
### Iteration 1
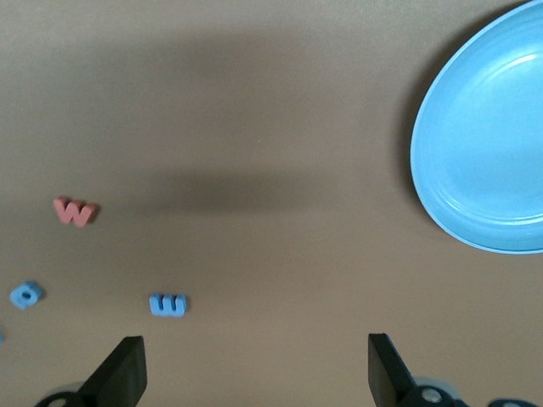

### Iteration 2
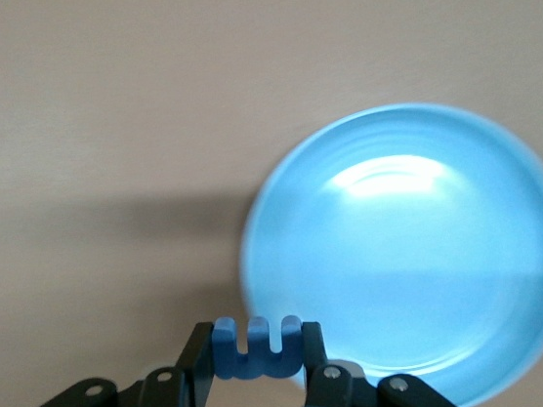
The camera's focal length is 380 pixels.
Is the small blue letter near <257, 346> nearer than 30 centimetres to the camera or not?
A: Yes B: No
A
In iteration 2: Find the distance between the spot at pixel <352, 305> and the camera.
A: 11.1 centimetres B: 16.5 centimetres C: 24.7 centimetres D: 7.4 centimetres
C
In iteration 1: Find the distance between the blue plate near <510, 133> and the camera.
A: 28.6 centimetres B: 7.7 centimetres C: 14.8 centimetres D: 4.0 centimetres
A
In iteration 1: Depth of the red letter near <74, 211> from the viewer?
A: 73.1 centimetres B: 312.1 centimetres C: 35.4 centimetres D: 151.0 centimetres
C
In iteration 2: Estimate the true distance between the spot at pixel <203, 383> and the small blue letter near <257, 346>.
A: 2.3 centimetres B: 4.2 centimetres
A
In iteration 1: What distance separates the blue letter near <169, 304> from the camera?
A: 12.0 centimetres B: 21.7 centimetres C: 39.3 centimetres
C
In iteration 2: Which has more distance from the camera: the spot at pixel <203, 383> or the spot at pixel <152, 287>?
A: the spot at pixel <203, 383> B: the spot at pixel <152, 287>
B
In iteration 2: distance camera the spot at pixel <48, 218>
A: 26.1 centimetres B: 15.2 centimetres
A
